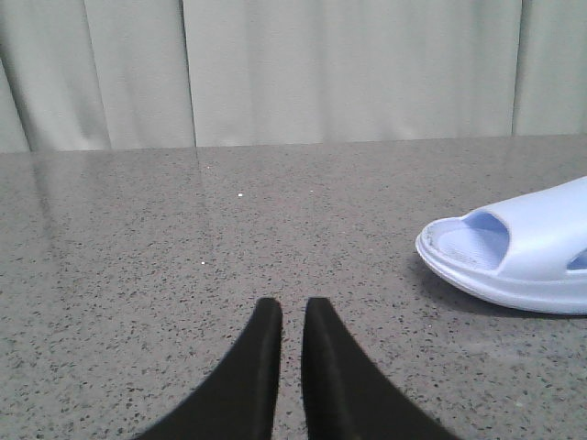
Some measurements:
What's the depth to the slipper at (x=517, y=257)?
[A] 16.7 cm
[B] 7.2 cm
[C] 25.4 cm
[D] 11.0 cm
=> [C] 25.4 cm
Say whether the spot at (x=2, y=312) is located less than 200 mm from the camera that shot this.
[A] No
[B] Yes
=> [A] No
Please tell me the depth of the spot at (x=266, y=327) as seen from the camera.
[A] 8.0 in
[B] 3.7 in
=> [B] 3.7 in
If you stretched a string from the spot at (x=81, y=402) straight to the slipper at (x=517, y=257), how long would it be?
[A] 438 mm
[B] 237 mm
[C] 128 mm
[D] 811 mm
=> [B] 237 mm
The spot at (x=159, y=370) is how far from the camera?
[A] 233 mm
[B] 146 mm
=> [A] 233 mm
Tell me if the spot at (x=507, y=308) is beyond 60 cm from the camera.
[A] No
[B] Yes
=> [A] No
